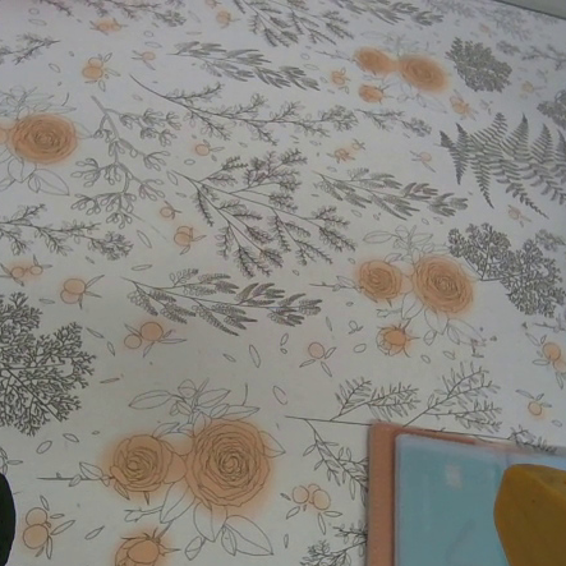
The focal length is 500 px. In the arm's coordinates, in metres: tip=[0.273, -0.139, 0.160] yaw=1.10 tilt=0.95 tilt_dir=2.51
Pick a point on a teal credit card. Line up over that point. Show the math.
Teal credit card: pixel (450, 561)
Going straight down, the gripper lands at: (183, 542)
Gap right in the image ≈ 0.127 m
Gap up in the image ≈ -0.009 m
Image right, in the arm's axes = (cos(yaw), sin(yaw)) = (cos(1.10), sin(1.10)) = (0.454, 0.891)
Image up, in the arm's axes = (-sin(yaw), cos(yaw)) = (-0.891, 0.454)
Move = gap right * image right + gap up * image up = 0.127 * (0.454, 0.891) + (-0.009) * (-0.891, 0.454) = (0.066, 0.109) m
Target = tip + move = (0.273, -0.139) + (0.066, 0.109) = (0.339, -0.030) m
Distance to move = sqrt(0.066^2 + 0.109^2) = 0.127 m
Lined up before the move (within 0.02 m)? 0.127 >= 0.02, so no
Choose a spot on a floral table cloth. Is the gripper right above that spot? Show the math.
Floral table cloth: pixel (164, 245)
Going straight down, the gripper lands at: (183, 542)
Gap right in the image ≈ -0.019 m
Gap up in the image ≈ 0.153 m
Image right, in the arm's axes = (cos(yaw), sin(yaw)) = (cos(1.10), sin(1.10)) = (0.454, 0.891)
Image up, in the arm's axes = (-sin(yaw), cos(yaw)) = (-0.891, 0.454)
Move = gap right * image right + gap up * image up = -0.019 * (0.454, 0.891) + 0.153 * (-0.891, 0.454) = (-0.145, 0.053) m
Target = tip + move = (0.273, -0.139) + (-0.145, 0.053) = (0.128, -0.086) m
Distance to move = sqrt((-0.145)^2 + 0.053^2) = 0.154 m
Lined up (within 0.02 m)? 0.154 >= 0.02, so no
